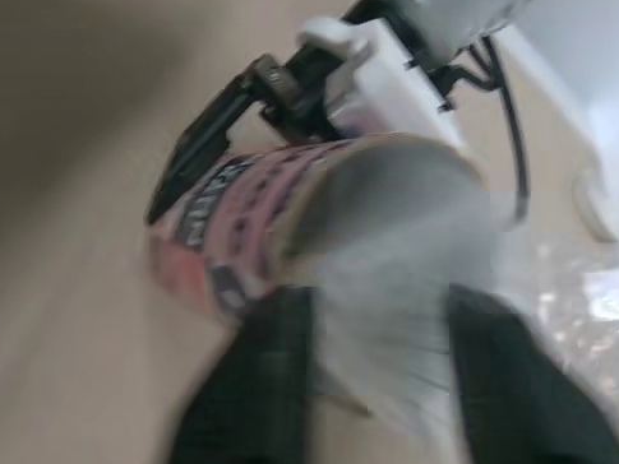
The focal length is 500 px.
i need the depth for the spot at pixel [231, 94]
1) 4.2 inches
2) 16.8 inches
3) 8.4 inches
3) 8.4 inches
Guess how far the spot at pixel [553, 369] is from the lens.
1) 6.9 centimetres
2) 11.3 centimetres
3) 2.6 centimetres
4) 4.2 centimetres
1) 6.9 centimetres
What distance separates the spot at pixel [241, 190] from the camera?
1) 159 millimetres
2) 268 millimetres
1) 159 millimetres
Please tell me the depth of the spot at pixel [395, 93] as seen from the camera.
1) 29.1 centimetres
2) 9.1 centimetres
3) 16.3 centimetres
3) 16.3 centimetres
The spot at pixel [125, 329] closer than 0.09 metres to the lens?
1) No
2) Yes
1) No
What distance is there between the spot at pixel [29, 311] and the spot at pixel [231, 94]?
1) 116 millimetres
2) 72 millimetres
1) 116 millimetres
